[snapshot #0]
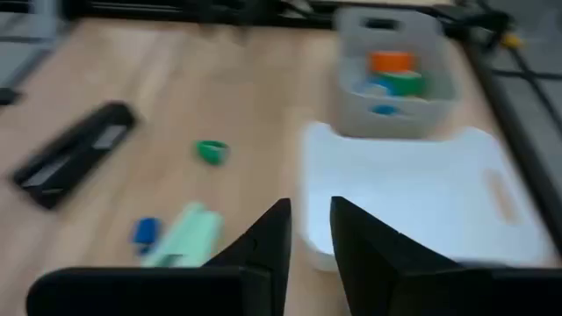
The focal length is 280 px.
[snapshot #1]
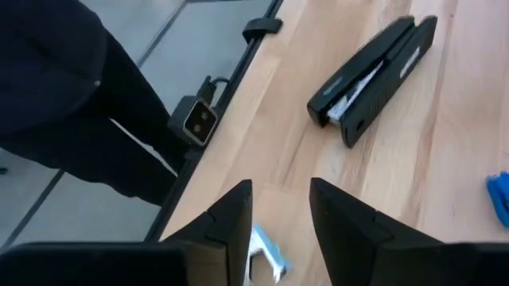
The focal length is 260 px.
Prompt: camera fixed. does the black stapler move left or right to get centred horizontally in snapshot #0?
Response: right

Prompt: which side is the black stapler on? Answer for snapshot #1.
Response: right

